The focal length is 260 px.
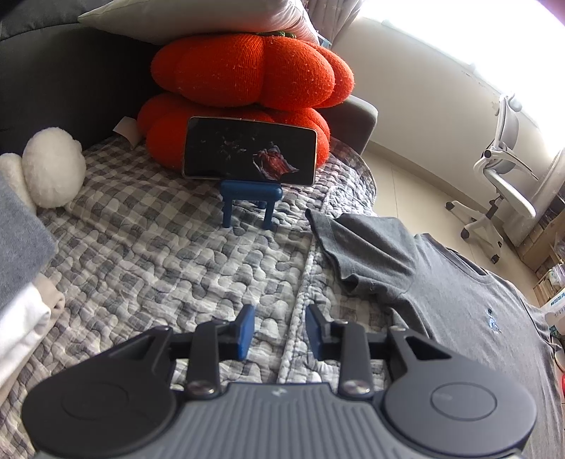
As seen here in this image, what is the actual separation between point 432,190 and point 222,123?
2020mm

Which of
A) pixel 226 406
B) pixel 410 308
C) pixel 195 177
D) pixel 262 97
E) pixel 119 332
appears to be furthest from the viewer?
pixel 262 97

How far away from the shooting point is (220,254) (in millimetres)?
295

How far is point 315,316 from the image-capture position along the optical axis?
0.400ft

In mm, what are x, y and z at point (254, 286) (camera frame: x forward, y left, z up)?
(275, 25, -39)

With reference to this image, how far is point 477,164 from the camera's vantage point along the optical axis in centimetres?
125.7

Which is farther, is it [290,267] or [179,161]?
[179,161]

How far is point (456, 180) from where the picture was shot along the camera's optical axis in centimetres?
181.3

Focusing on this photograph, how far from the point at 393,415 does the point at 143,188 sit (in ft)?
1.169

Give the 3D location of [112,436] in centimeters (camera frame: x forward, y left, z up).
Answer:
(3.7, 3.5, -4.0)

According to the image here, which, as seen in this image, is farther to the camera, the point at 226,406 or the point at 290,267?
the point at 290,267

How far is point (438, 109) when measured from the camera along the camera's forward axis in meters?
1.547

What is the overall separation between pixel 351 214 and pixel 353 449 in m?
0.337

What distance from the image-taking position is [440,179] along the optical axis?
6.095 ft

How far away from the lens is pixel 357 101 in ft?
1.857

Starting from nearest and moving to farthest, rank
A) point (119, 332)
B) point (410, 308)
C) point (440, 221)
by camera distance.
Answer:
1. point (119, 332)
2. point (410, 308)
3. point (440, 221)

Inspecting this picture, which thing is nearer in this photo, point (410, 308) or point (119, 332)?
point (119, 332)

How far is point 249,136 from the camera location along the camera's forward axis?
0.297m

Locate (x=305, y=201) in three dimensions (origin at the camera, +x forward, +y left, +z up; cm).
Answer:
(40.7, -4.2, 7.5)

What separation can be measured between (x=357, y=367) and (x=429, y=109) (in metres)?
2.187

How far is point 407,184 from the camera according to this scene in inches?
66.92

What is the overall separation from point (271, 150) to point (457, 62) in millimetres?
2087

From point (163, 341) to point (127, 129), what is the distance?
45.8 centimetres
